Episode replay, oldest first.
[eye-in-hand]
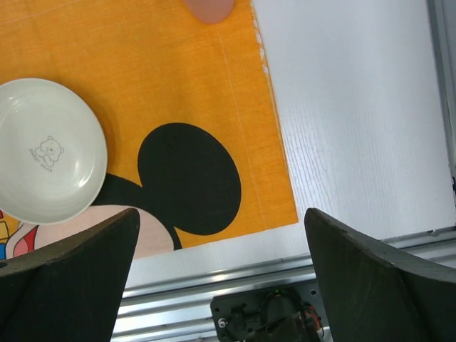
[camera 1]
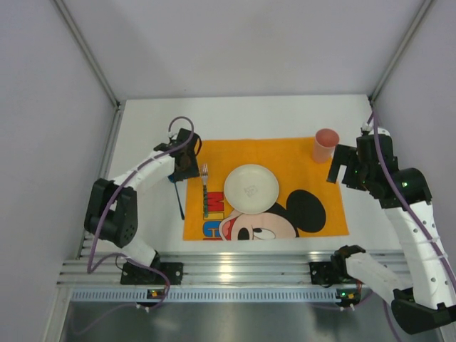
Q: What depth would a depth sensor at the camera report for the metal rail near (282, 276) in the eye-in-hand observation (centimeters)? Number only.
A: 40
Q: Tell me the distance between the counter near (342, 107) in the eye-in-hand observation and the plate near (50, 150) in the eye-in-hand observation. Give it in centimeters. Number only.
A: 41
